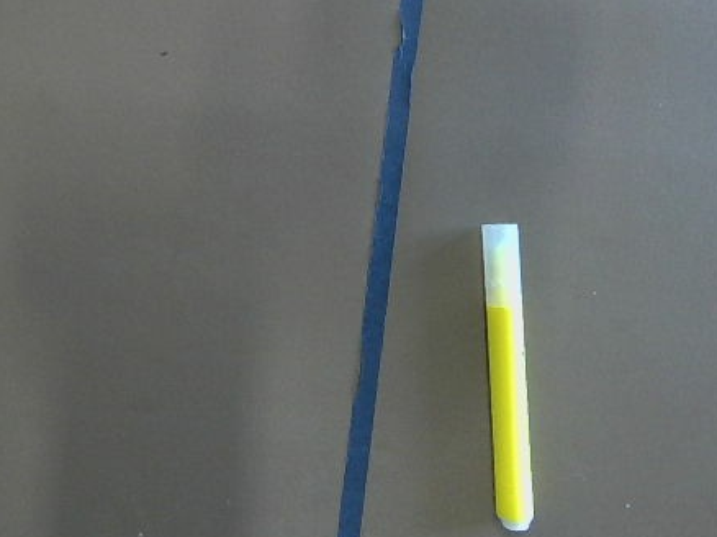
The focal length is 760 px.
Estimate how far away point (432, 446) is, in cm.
34.0
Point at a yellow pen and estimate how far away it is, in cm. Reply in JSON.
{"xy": [509, 410], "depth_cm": 33.3}
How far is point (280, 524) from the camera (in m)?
0.34
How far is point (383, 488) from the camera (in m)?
0.34
